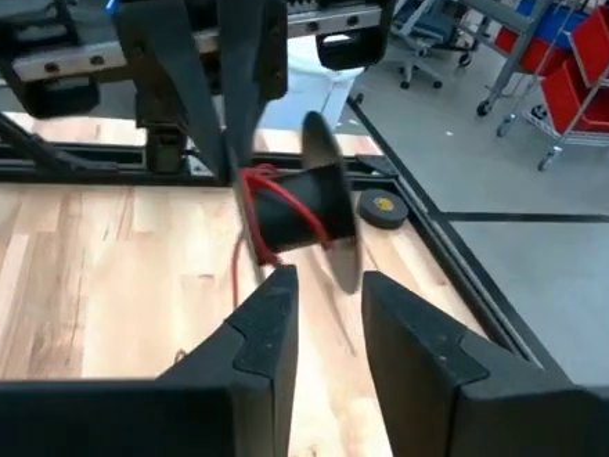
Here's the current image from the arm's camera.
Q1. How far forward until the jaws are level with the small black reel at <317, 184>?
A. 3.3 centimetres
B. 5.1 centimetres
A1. B. 5.1 centimetres

